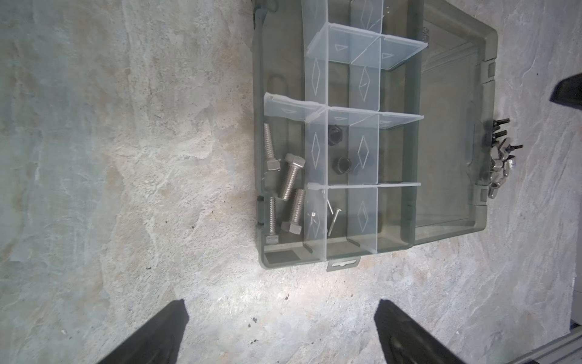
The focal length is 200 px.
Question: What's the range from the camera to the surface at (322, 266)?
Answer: approximately 27.4 centimeters

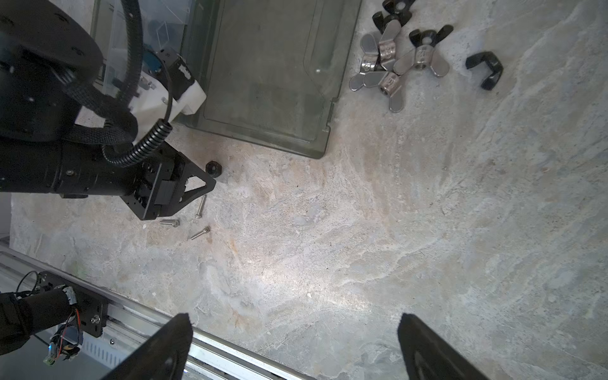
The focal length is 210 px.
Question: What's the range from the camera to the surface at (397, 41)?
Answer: approximately 24.7 centimeters

